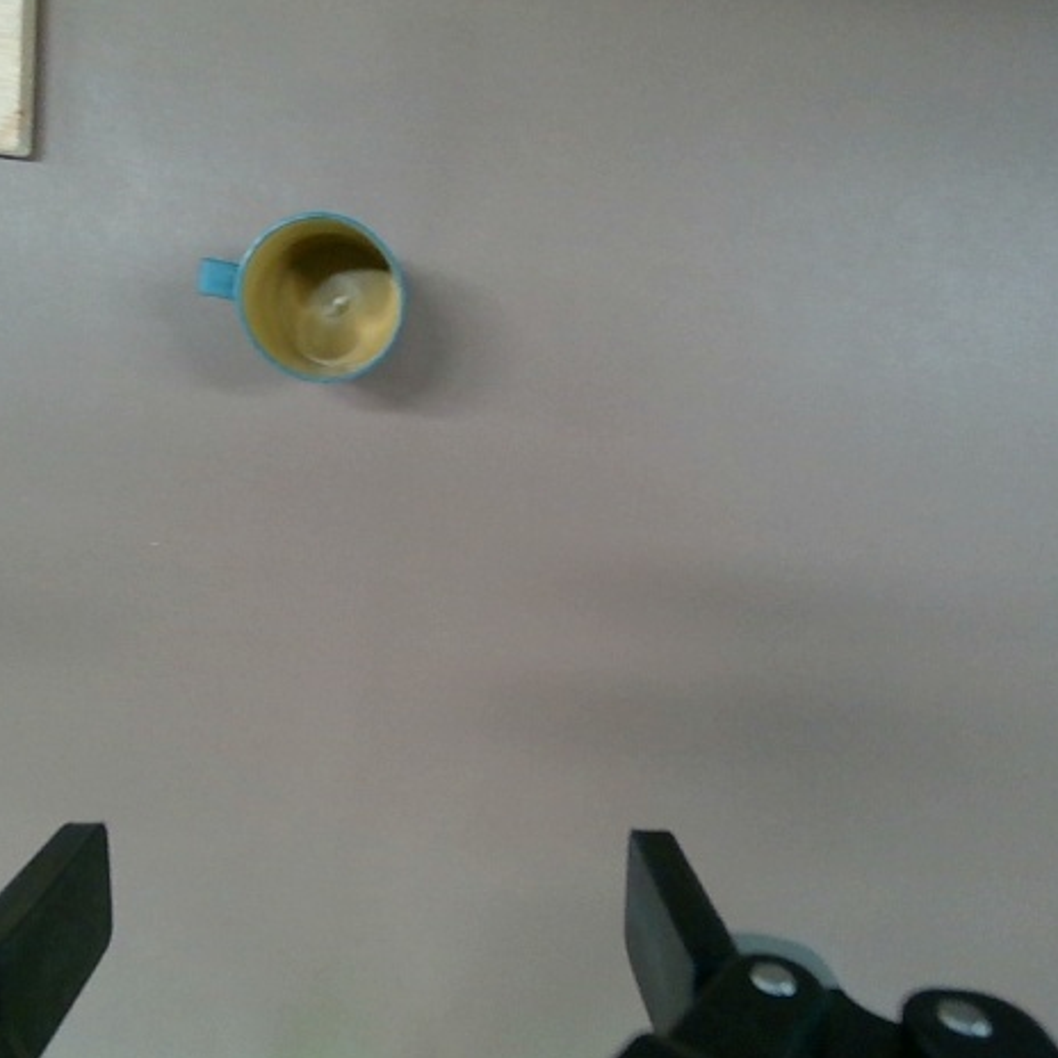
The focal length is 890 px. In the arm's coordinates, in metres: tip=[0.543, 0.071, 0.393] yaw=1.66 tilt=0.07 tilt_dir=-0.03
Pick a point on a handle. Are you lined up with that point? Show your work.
Handle: pixel (217, 274)
Where the gripper would land: (415, 509)
Error right in the picture ≈ -0.097 m
Error up in the picture ≈ 0.135 m
Picture right, in the arm's axes = (cos(yaw), sin(yaw)) = (cos(1.66), sin(1.66)) = (-0.089, 0.996)
Picture up, in the arm's axes = (-sin(yaw), cos(yaw)) = (-0.996, -0.089)
Move = error right × picture right + error up × picture up = -0.097 × (-0.089, 0.996) + 0.135 × (-0.996, -0.089) = (-0.126, -0.109) m
Goal = tip + move = (0.543, 0.071) + (-0.126, -0.109) = (0.417, -0.038) m
Length of the move = √((-0.126)² + (-0.109)²) = 0.167 m
Lined up (within 0.02 m)? 0.167 ≥ 0.02, so no
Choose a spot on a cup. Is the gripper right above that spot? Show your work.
Cup: pixel (315, 290)
Where the gripper would land: (415, 509)
Error right in the picture ≈ -0.057 m
Error up in the picture ≈ 0.134 m
Picture right, in the arm's axes = (cos(yaw), sin(yaw)) = (cos(1.66), sin(1.66)) = (-0.089, 0.996)
Picture up, in the arm's axes = (-sin(yaw), cos(yaw)) = (-0.996, -0.089)
Move = error right × picture right + error up × picture up = -0.057 × (-0.089, 0.996) + 0.134 × (-0.996, -0.089) = (-0.128, -0.069) m
Goal = tip + move = (0.543, 0.071) + (-0.128, -0.069) = (0.415, 0.002) m
Length of the move = √((-0.128)² + (-0.069)²) = 0.145 m
Lined up (within 0.02 m)? 0.145 ≥ 0.02, so no
